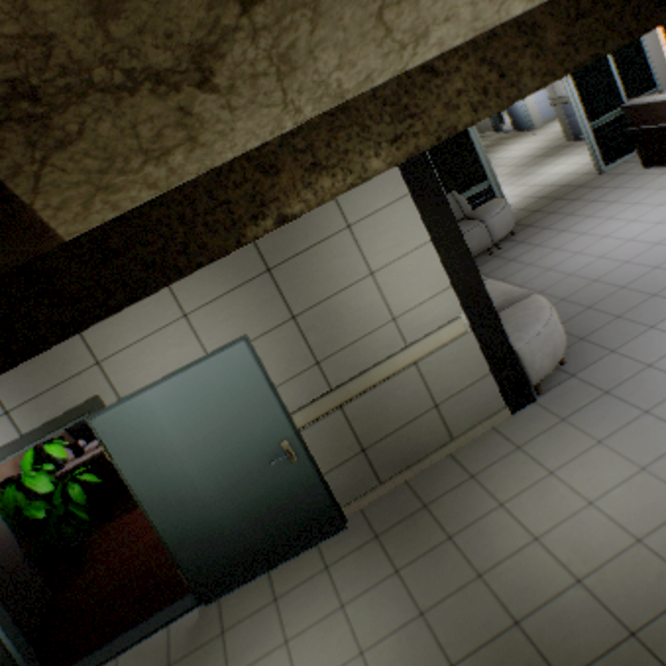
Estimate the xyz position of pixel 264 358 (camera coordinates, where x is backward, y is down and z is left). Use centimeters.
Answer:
(-565, 19, 62)

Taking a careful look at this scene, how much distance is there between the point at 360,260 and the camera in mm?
5658

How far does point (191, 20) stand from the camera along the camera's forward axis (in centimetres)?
131

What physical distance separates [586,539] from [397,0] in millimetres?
4211

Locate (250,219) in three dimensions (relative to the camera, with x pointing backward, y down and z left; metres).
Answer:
(-2.22, -0.42, 0.30)

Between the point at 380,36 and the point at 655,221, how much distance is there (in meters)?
8.38

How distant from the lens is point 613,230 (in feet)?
30.1

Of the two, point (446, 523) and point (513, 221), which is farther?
point (513, 221)

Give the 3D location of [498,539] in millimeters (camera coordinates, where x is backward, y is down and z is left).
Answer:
(-5123, 1530, -1253)

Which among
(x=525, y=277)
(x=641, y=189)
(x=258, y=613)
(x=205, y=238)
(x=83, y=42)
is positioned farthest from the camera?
(x=641, y=189)

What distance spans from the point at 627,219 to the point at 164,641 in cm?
809

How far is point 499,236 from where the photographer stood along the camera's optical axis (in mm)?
10532

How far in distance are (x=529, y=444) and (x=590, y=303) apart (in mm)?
2561

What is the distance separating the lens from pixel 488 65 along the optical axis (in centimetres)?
230

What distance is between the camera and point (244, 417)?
5.53 m

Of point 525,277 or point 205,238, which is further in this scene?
point 525,277

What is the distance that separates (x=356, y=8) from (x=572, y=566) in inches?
165

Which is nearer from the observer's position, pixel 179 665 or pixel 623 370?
pixel 179 665

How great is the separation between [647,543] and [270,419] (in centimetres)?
293

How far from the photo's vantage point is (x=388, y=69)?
192 centimetres

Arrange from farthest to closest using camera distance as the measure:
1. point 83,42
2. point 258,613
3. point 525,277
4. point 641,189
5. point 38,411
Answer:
point 641,189
point 525,277
point 258,613
point 38,411
point 83,42

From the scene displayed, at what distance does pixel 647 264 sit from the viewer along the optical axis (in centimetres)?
785

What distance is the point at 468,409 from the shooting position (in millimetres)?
6310
